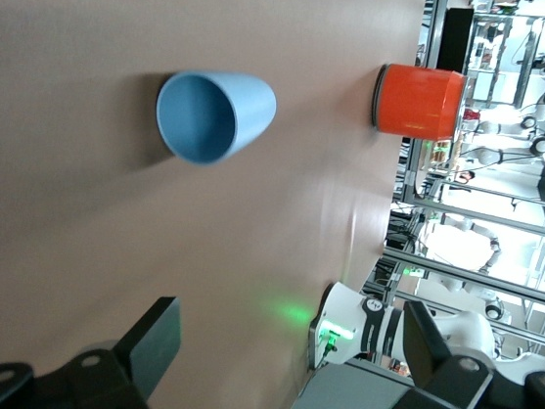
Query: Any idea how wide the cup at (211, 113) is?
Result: Around 74 mm
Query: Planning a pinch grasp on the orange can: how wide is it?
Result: Around 199 mm
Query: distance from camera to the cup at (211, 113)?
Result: Around 360 mm
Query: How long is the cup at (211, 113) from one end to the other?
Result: Around 110 mm
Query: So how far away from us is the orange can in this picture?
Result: Around 898 mm
